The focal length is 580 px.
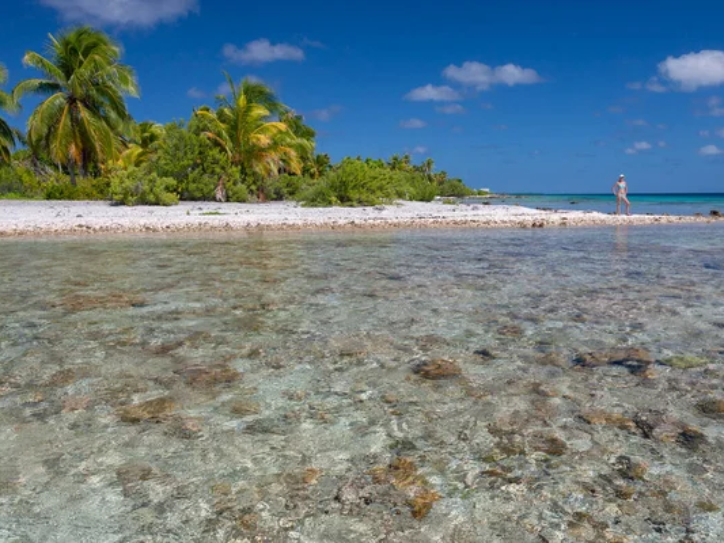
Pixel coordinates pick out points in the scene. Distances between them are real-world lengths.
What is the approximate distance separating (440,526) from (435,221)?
1899cm

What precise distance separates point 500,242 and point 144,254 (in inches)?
343

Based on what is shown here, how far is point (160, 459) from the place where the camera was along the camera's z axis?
2.96 m

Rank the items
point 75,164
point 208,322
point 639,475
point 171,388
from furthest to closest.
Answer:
point 75,164, point 208,322, point 171,388, point 639,475

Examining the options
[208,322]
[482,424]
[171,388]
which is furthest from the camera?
[208,322]

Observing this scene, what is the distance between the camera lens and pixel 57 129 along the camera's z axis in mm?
30349

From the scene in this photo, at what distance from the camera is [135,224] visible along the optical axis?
18003mm

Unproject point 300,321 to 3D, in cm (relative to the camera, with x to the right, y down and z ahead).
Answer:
(-63, 51, 601)

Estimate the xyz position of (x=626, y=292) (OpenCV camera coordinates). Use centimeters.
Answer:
(351, 28, 763)

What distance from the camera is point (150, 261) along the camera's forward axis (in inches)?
429

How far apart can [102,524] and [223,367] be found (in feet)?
6.82

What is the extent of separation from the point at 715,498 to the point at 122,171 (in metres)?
27.1

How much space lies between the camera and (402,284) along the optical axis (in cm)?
834

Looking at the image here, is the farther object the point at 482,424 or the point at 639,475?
the point at 482,424

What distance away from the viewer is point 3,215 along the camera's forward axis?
21030 mm

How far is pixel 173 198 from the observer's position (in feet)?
84.9

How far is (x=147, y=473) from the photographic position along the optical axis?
2.82 meters

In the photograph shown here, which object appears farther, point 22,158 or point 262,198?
point 22,158

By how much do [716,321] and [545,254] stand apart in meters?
6.46

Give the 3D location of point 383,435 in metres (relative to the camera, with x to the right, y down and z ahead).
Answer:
(0.12, 0.91, 3.24)

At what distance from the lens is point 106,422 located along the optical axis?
3.40m

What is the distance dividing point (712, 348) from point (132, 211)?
72.5 feet

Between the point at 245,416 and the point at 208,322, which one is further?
the point at 208,322
